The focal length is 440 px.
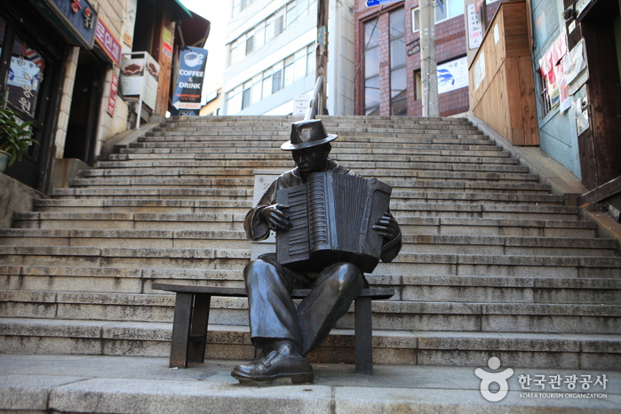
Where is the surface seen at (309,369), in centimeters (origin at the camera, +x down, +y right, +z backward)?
(92, -1, -250)

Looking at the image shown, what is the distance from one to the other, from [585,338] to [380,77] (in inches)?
931

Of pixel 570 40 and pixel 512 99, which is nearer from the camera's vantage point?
pixel 570 40

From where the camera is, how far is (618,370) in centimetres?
321

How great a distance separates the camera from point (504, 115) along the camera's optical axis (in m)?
9.12

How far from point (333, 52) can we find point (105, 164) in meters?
20.7

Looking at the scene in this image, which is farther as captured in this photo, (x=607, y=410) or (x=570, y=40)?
(x=570, y=40)

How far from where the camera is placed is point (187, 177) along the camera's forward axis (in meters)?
7.27

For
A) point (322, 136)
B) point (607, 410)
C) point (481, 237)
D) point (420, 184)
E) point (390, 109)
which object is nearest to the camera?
point (607, 410)

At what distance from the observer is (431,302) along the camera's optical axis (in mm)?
3951

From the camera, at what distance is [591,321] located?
3.81 m

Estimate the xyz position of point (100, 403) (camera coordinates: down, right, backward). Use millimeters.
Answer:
(920, -980, -2061)

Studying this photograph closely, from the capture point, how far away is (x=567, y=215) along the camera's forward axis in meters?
5.88

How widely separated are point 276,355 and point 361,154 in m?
5.80

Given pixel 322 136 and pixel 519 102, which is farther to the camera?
pixel 519 102

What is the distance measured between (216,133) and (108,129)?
228cm

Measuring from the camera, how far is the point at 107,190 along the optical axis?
6.75 meters

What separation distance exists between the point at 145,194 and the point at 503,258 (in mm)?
4953

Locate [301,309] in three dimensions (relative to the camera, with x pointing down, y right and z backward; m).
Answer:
(0.64, -0.06, -2.76)

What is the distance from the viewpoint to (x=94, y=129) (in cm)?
906

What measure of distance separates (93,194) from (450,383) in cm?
596

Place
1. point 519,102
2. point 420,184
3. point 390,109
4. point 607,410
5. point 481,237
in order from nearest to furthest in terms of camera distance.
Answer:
1. point 607,410
2. point 481,237
3. point 420,184
4. point 519,102
5. point 390,109

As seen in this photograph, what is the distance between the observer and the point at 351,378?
264 cm
